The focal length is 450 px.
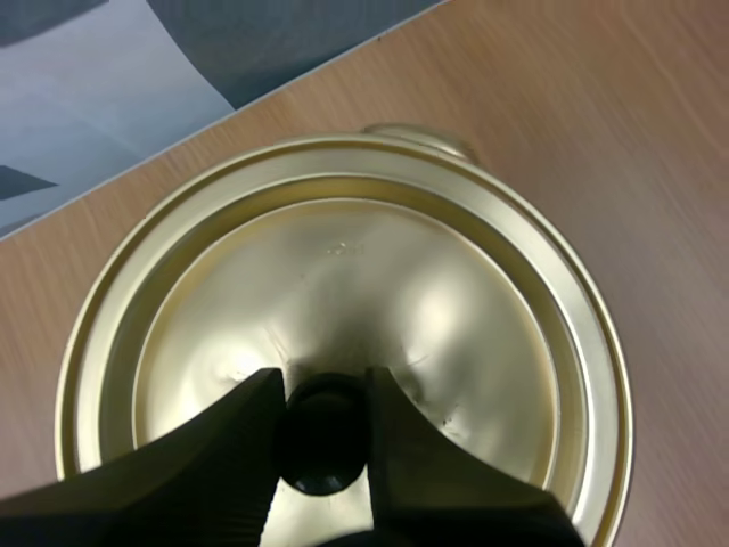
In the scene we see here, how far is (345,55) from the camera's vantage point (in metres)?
0.25

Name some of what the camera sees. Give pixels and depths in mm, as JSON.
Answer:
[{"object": "lid", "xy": [341, 309], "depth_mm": 143}]

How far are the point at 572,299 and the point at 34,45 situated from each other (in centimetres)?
23.5

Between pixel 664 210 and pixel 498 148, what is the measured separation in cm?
9.2

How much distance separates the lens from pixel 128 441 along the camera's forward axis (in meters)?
0.14

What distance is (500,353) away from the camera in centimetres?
13.9

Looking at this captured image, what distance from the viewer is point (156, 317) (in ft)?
0.47

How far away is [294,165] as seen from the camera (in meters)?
0.14

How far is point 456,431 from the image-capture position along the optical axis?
13.8cm

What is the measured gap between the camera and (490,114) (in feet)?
0.80

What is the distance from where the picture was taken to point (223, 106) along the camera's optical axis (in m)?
0.26

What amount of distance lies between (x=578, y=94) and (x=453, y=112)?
0.224 ft

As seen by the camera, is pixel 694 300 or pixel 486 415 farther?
pixel 694 300

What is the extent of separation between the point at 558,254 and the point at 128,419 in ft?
0.47

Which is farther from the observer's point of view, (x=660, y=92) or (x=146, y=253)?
(x=660, y=92)

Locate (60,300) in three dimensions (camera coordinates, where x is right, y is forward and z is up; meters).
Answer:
(-0.175, 0.247, -0.016)

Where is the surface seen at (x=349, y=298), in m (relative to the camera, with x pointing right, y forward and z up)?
(-0.008, 0.143, -0.008)

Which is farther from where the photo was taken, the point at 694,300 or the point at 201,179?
the point at 694,300
